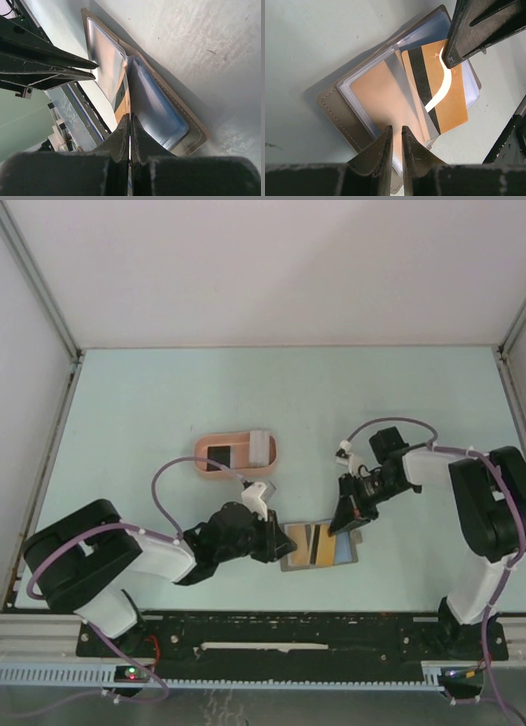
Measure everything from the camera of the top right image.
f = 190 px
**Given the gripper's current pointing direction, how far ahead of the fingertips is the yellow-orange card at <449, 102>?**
about 3.8 centimeters

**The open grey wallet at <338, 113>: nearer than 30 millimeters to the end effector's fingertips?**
no

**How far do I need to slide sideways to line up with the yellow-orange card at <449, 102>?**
right: 5.0 centimeters

